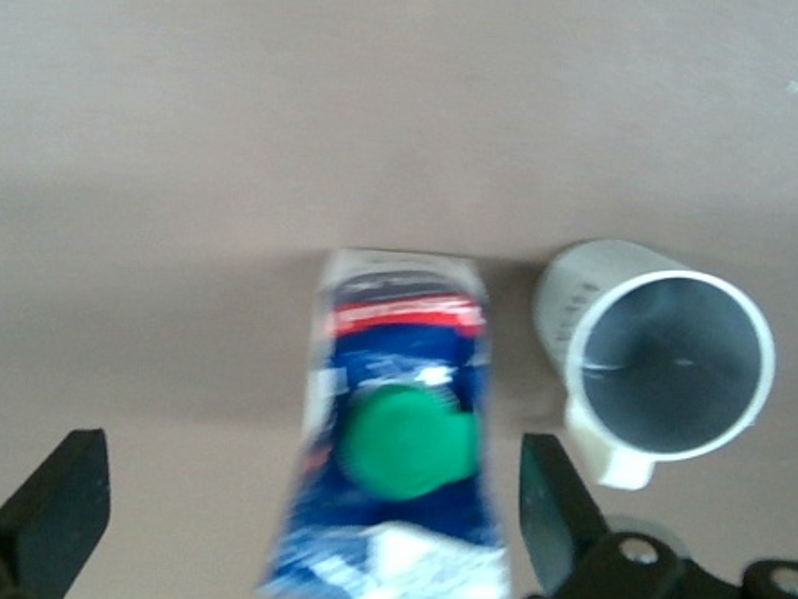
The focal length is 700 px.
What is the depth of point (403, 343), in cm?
21.3
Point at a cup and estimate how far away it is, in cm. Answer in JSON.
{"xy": [659, 347], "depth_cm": 36.9}
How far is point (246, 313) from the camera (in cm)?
39.7
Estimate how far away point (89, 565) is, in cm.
42.4
